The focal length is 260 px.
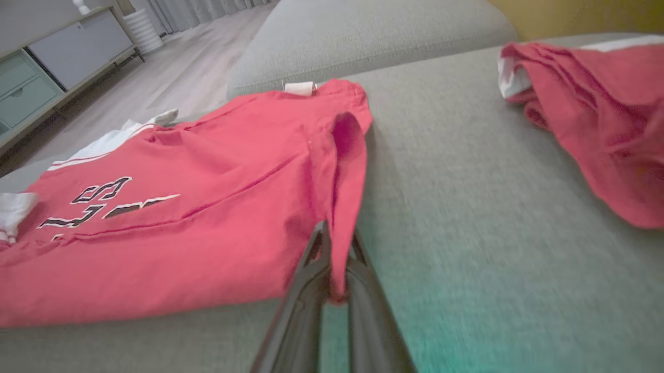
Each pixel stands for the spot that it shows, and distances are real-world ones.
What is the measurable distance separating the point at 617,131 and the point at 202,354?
0.723ft

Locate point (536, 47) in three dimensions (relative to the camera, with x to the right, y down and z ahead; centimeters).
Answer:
(12.6, -9.8, 15.1)

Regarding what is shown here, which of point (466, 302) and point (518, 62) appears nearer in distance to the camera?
point (466, 302)

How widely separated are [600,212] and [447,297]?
9.2cm

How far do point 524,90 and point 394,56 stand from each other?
309 millimetres

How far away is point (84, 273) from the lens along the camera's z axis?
133mm

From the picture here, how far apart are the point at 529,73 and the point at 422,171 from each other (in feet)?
0.263

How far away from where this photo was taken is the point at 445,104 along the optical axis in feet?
0.685

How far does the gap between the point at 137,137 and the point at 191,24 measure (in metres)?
3.817

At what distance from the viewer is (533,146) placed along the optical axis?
158 millimetres

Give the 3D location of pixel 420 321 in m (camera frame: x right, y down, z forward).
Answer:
(0.039, 0.050, 0.111)

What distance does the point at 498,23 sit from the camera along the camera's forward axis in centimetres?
40.9

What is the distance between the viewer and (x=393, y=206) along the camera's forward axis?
5.93 inches

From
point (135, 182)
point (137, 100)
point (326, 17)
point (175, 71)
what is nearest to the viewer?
point (135, 182)

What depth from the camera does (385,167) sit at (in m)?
0.172

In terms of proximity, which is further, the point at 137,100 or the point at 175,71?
the point at 175,71

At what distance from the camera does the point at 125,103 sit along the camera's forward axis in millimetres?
1667

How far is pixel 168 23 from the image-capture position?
3002mm

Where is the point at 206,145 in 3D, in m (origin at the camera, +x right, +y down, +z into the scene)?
(-0.102, -0.050, 0.206)

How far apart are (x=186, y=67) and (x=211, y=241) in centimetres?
228.4

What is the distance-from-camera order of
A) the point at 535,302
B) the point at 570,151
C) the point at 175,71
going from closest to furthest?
the point at 535,302 < the point at 570,151 < the point at 175,71

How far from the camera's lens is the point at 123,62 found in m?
2.518

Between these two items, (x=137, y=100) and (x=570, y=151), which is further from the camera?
(x=137, y=100)
